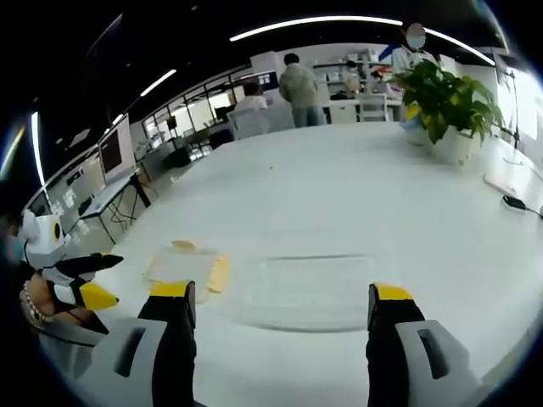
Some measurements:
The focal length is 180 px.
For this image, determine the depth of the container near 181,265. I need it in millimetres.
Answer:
approximately 292 millimetres
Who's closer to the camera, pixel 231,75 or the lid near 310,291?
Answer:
the lid near 310,291
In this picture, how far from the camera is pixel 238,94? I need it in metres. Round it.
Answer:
approximately 4.51 metres
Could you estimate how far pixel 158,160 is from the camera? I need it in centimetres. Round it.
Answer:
approximately 425 centimetres
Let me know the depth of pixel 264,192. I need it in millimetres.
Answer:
approximately 448 millimetres
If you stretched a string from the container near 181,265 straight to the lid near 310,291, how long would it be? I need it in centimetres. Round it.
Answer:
approximately 24 centimetres
